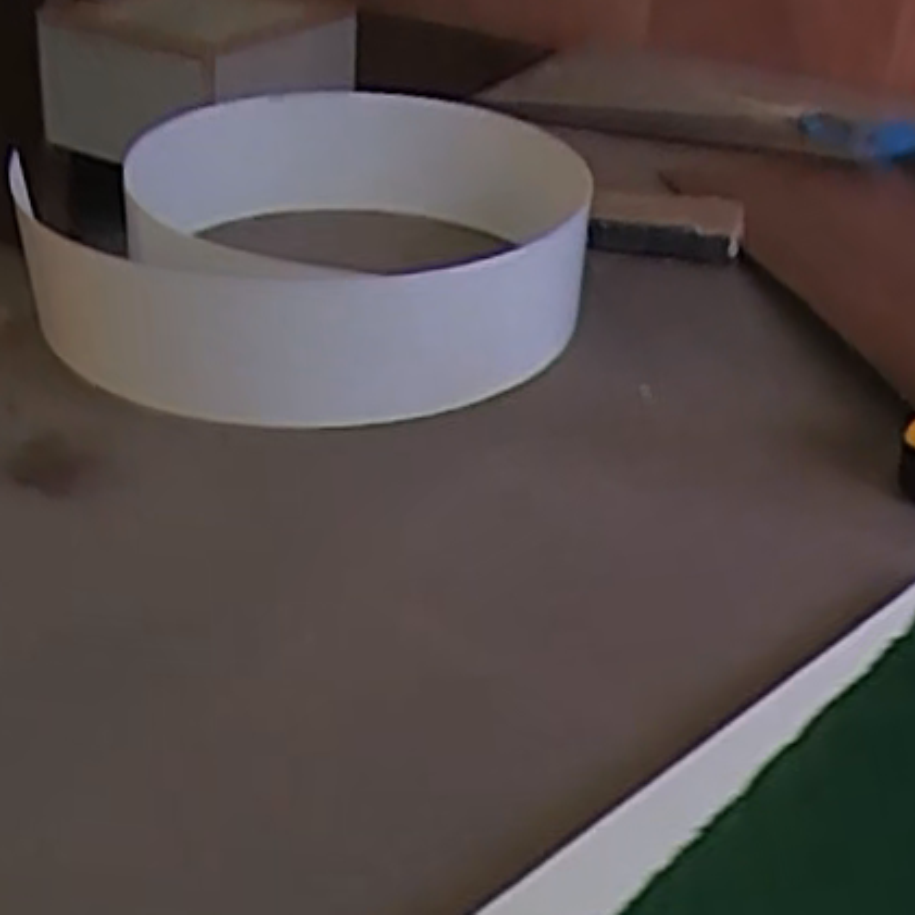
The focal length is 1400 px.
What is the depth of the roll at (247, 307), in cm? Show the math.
Edge pixels: (25, 259), (586, 259)
Real size: about 41.9 cm
Size in pixels = 586 - 25 = 561 px
Distance from the camera = focal length * real size / size in pixels = 1400 * 41.9 / 561 = 104.6 cm
